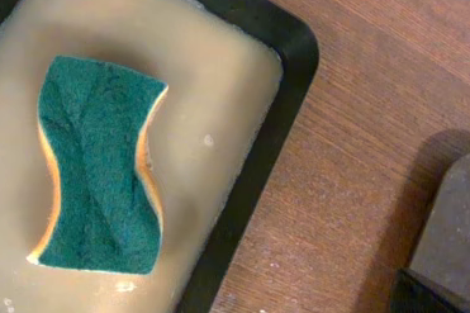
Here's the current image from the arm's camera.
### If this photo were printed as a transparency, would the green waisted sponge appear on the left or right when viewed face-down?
Right.

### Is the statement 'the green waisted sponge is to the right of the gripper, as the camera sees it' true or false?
False.

